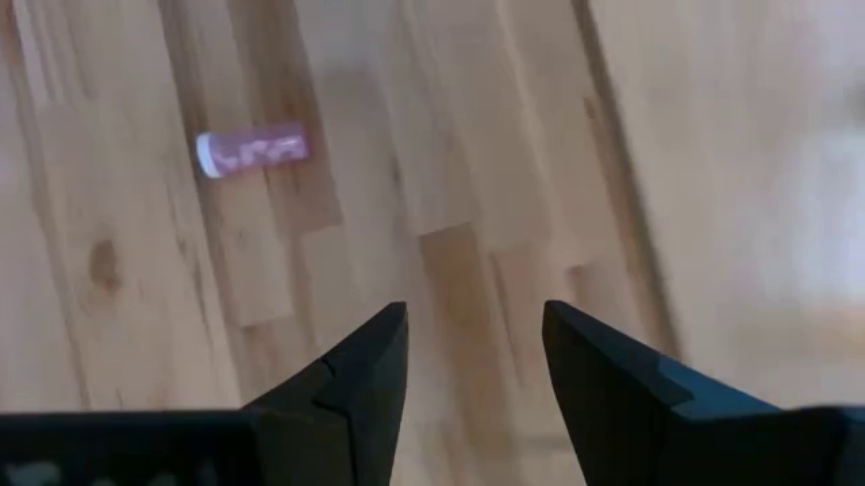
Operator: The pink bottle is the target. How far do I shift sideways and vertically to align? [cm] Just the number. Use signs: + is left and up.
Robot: (12.2, 1.5)
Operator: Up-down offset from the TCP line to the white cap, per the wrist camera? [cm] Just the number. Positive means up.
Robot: 2.0
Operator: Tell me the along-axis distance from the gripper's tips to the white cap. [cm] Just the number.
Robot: 17.5
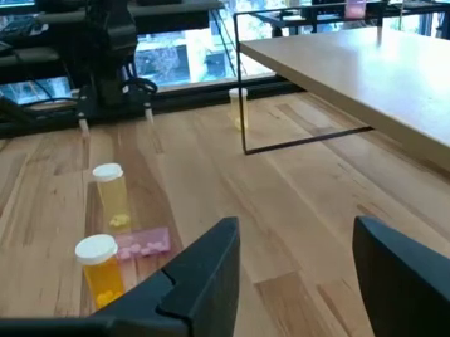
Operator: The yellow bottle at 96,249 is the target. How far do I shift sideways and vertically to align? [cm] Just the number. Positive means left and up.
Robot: (12.4, -9.5)
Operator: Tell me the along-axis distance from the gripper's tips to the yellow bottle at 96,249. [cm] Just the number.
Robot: 13.9
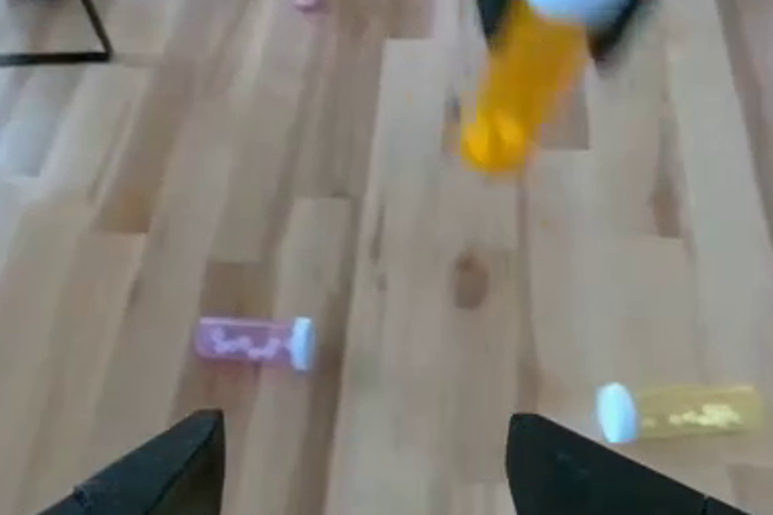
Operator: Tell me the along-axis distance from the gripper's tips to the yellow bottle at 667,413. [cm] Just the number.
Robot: 18.3
